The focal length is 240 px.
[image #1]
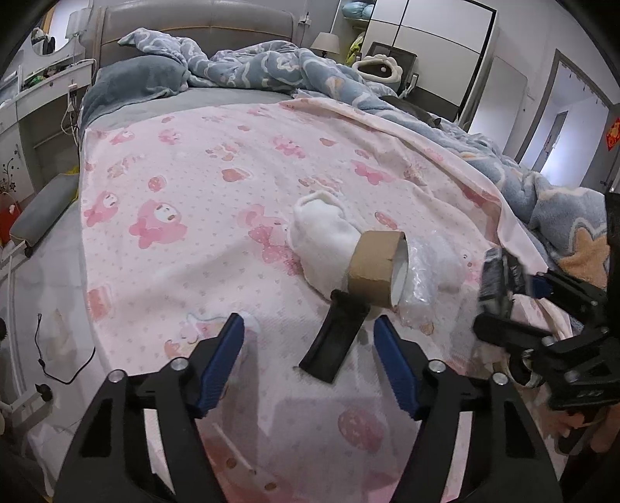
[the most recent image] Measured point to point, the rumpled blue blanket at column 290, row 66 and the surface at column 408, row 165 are 58 centimetres apart.
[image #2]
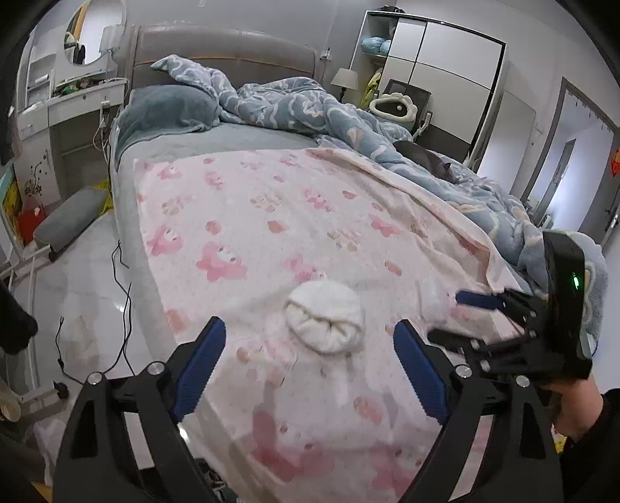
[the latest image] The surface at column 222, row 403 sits 15 centimetres from the camera.
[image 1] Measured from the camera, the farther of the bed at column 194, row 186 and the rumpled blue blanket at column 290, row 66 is the rumpled blue blanket.
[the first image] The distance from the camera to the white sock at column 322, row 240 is 12 centimetres.
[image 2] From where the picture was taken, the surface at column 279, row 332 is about 21 centimetres away.
